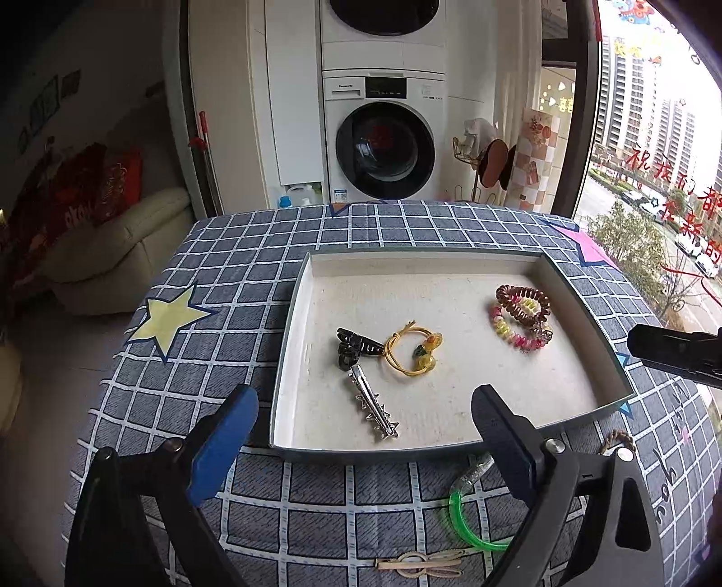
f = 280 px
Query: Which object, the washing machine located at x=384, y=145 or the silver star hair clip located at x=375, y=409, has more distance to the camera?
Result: the washing machine
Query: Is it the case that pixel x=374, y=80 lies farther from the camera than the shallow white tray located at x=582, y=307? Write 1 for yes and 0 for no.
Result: 1
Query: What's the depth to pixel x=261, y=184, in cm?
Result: 102.4 cm
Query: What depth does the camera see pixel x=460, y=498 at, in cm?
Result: 13.3 cm
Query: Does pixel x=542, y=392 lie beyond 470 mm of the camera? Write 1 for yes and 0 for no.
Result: 0
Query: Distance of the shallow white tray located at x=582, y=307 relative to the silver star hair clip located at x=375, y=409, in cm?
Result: 23.5 cm
